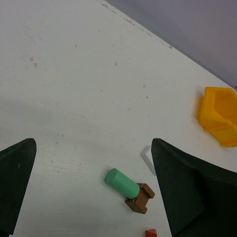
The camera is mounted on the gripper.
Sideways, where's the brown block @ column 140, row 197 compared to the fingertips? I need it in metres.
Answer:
Roughly 0.077 metres right for the brown block @ column 140, row 197.
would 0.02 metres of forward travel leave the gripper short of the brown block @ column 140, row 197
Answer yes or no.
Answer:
Yes
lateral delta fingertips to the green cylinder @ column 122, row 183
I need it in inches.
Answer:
That's 1.7 inches right.
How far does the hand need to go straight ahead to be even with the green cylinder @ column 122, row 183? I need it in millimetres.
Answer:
It's 57 millimetres.
